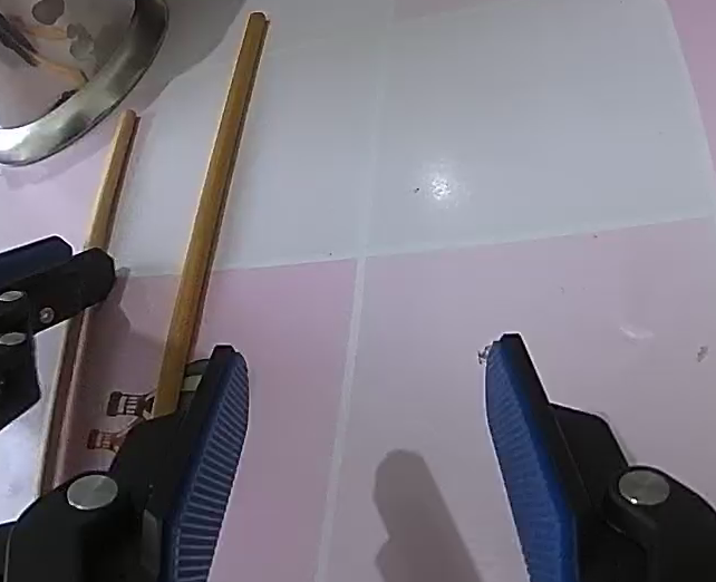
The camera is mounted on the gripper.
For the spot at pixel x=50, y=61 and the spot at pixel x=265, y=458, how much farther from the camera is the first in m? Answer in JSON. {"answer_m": 0.089}
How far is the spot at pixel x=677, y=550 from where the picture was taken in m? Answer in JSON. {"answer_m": 0.069}
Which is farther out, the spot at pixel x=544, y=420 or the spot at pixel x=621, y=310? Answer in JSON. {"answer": "spot at pixel x=621, y=310"}
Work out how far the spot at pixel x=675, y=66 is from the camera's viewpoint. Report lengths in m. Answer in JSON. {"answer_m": 0.183}
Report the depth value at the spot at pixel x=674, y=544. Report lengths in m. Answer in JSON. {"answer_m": 0.070}
